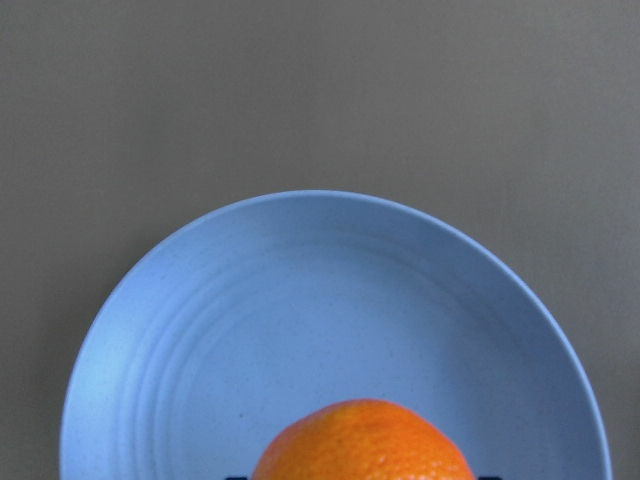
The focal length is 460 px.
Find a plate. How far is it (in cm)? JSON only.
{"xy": [290, 304], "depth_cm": 22.1}
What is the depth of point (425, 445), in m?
0.13
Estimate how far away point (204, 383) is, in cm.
22.5
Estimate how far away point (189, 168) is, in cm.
24.3
